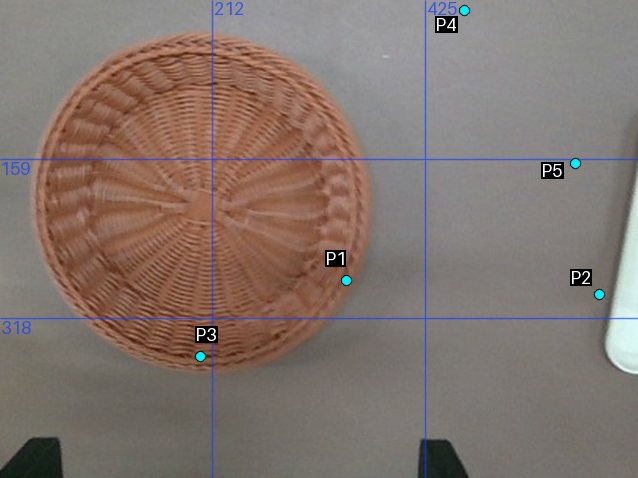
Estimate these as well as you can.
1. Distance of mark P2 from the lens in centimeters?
60.1
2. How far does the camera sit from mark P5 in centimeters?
57.8
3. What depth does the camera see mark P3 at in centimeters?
54.8
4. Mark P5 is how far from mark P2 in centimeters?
13.2
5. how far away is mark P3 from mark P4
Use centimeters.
39.2
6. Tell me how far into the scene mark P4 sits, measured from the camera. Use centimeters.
55.0
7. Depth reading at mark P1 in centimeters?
53.4
